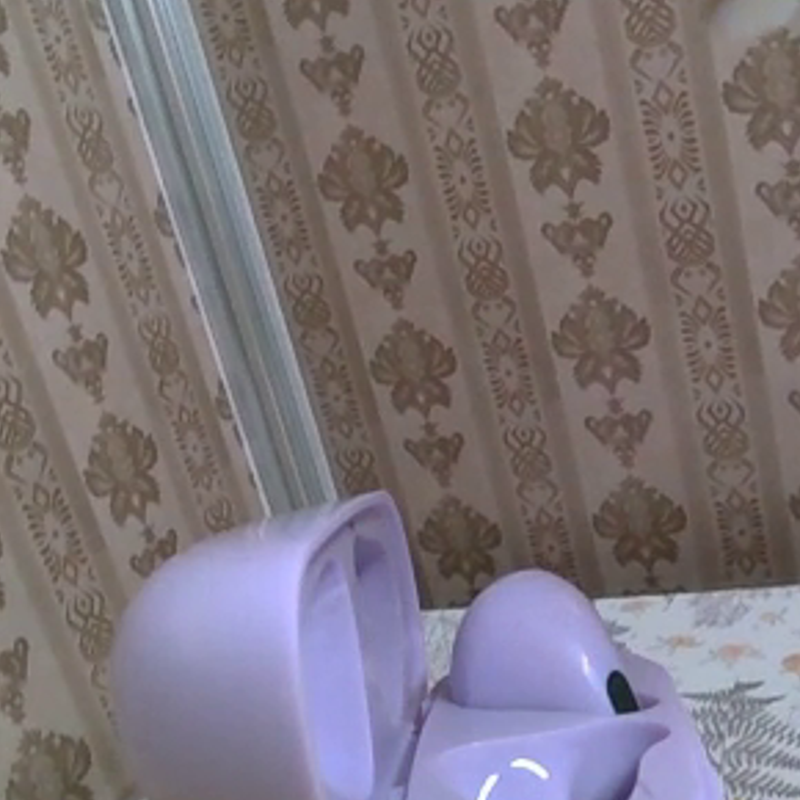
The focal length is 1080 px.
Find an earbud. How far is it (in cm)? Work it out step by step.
Position in the image: (531, 644)
Edge pixels: (456, 637), (613, 645)
Span in the image = sqrt((613 - 456)**2 + (645 - 637)**2) = 157 px
Actual span ~ 1.2 cm
Depth = focal length * actual span / span in the image = 1080 * 1.2 / 157 = 8.3 cm
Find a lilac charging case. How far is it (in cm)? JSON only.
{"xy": [536, 798], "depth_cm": 6.7}
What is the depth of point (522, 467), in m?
0.775
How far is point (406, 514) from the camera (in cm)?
81.9
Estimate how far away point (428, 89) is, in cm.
69.2
